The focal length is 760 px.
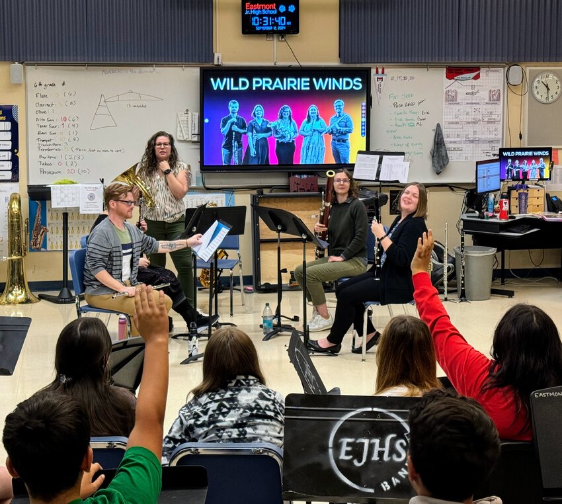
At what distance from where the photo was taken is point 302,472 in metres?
2.06

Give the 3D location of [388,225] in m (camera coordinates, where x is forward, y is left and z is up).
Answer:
(8.65, -1.22, 0.30)

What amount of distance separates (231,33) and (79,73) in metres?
1.65

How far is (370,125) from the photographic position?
8.33 m

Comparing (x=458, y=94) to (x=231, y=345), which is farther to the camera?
(x=458, y=94)

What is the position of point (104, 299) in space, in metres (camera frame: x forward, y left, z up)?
(5.34, 1.24, -0.33)

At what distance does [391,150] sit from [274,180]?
4.40 ft

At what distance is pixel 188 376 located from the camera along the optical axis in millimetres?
5297

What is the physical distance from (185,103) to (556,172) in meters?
4.25

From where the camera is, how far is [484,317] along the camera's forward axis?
689cm

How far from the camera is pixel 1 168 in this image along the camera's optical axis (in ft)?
25.6

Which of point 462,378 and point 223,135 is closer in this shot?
point 462,378

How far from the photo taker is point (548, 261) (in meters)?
8.91

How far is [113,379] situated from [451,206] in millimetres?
6113

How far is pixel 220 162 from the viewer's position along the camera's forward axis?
813 centimetres

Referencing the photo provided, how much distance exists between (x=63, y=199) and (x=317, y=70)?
2987 millimetres

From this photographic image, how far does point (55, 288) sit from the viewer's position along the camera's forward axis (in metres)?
8.18

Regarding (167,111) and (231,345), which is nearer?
(231,345)

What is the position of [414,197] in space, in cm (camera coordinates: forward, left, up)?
(553, -96, 39)

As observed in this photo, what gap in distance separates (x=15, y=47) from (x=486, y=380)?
667cm

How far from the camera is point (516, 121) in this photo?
8641 mm
